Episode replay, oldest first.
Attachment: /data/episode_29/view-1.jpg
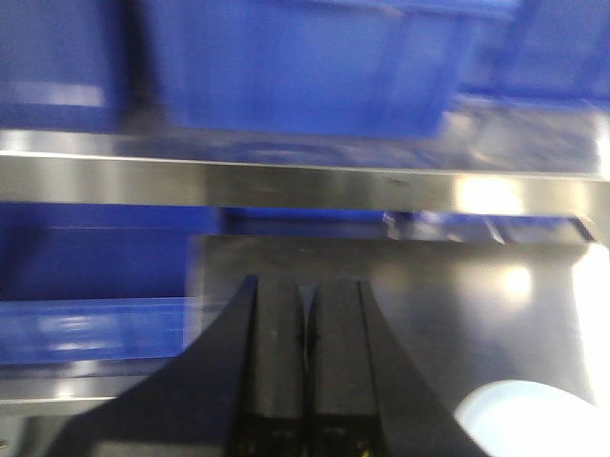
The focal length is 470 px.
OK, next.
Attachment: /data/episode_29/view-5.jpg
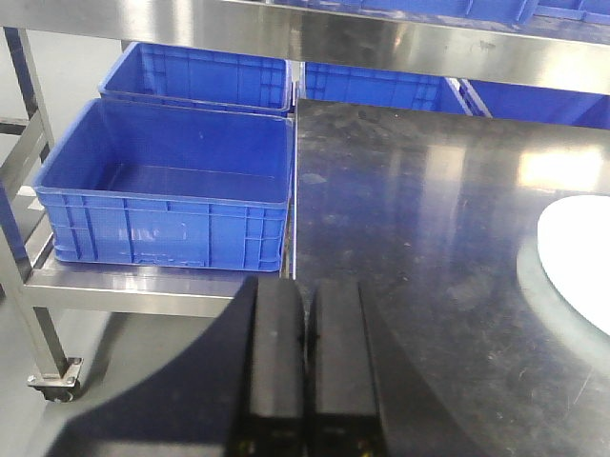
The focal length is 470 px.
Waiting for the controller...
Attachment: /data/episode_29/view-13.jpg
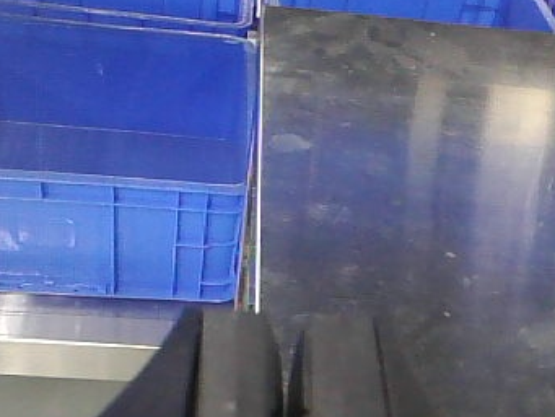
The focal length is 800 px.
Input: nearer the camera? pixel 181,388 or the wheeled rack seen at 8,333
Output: pixel 181,388
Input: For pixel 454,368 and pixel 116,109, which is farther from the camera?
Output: pixel 116,109
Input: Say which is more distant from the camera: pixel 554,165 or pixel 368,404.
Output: pixel 554,165
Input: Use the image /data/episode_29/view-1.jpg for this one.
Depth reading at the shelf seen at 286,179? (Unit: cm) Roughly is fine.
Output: approx. 46 centimetres
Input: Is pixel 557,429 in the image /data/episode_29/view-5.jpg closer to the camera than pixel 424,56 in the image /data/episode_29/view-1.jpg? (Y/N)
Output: Y
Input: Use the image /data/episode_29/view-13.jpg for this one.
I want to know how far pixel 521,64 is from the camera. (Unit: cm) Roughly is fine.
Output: approx. 53 centimetres
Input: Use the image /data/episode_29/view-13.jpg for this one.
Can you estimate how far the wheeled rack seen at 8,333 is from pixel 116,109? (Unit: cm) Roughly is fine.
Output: approx. 40 centimetres
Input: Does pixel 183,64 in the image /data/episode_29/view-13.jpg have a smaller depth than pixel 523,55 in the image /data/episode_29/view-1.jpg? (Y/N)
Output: N
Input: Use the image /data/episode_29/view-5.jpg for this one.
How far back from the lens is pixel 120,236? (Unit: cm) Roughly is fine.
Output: approx. 83 centimetres
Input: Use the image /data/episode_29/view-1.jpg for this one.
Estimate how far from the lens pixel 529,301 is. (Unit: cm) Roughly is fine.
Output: approx. 51 centimetres
